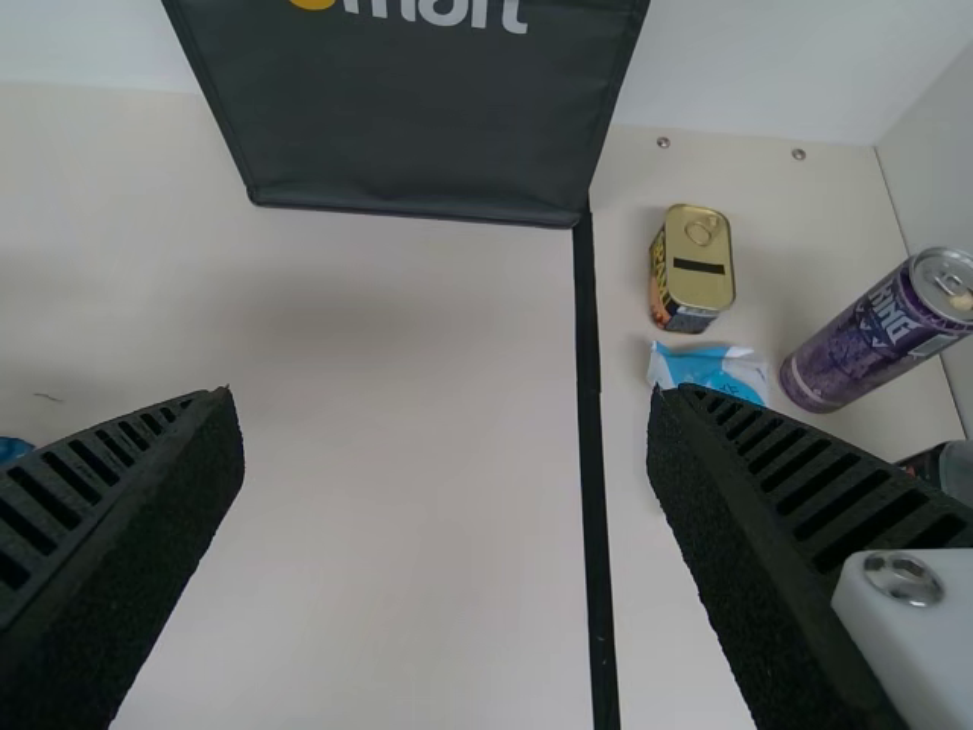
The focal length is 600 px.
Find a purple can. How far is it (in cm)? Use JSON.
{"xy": [874, 339], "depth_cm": 38.9}
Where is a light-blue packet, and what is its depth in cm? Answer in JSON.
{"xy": [713, 371], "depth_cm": 44.1}
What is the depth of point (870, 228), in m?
0.56
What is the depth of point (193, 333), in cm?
47.0
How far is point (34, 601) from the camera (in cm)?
6.4
